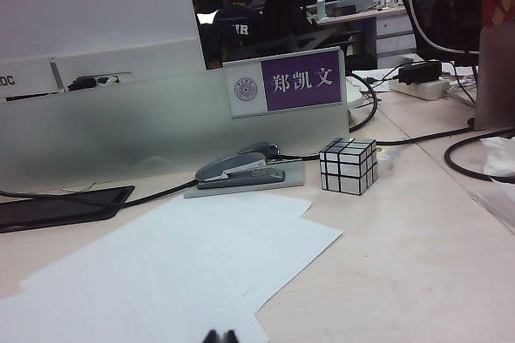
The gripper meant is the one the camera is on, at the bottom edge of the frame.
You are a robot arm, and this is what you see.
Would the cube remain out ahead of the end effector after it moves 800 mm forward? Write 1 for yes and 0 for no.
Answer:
0
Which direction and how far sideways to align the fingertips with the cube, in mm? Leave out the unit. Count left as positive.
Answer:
-118
